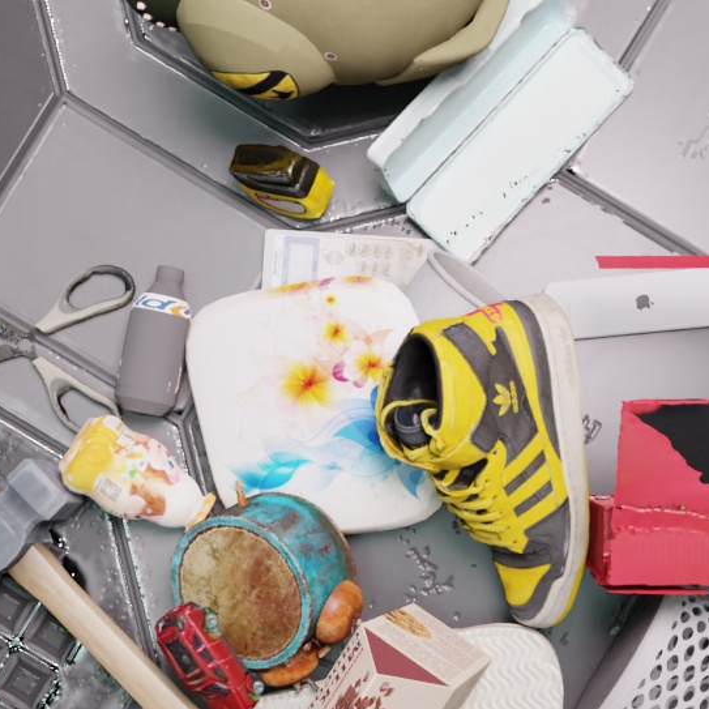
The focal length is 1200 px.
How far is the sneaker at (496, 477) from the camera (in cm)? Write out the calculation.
Edge pixels: (494, 302), (537, 629)
Real span across the view ≈ 22.3 cm
Apparent span = √((537 − 494)² + (629 − 302)²) = 330 px
Depth = focal length × real span ÷ apparent span = 1200 × 22.3 ÷ 330 = 81.1 cm
